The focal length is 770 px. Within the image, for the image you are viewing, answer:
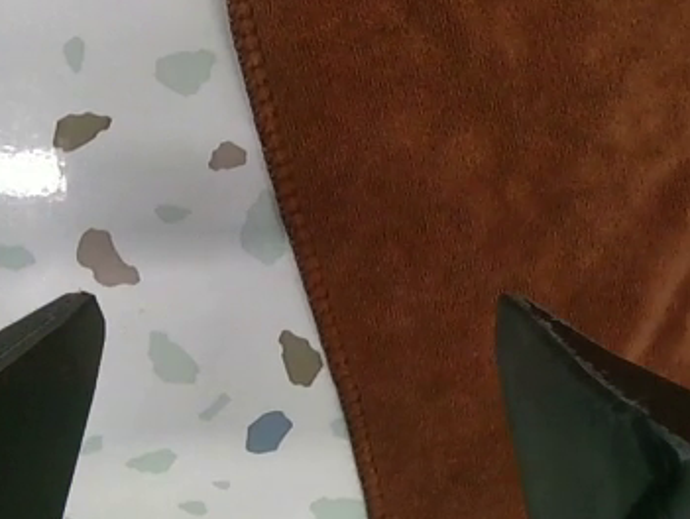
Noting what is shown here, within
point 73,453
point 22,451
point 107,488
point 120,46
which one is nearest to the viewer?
point 22,451

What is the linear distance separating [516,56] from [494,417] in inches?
4.48

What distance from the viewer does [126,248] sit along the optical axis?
20.6 centimetres

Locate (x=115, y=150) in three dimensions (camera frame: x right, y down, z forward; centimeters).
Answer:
(-6.0, -2.8, 19.6)

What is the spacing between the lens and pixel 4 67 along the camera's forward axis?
18.3cm

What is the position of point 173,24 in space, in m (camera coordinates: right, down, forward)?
(-0.043, -0.059, 0.187)

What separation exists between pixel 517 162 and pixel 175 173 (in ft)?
0.308

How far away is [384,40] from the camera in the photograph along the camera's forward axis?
19.4 centimetres

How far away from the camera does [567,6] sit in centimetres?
19.9

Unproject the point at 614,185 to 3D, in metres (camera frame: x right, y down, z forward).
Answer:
(0.078, -0.022, 0.222)

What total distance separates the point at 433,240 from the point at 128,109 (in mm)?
91

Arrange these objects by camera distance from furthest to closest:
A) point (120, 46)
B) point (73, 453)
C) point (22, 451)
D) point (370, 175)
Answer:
point (370, 175) > point (120, 46) > point (73, 453) > point (22, 451)

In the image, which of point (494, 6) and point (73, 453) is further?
point (494, 6)

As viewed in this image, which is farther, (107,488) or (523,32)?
(107,488)

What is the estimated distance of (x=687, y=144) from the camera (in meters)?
0.221

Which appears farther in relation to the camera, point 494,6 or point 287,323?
point 287,323

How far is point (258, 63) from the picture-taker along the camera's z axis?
0.190 m

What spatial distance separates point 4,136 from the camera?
189 millimetres

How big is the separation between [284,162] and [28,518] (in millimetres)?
112

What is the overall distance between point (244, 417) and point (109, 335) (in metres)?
0.048

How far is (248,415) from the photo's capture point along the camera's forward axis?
9.17 inches

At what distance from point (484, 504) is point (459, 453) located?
0.075ft

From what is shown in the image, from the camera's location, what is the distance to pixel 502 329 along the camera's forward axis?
0.145m
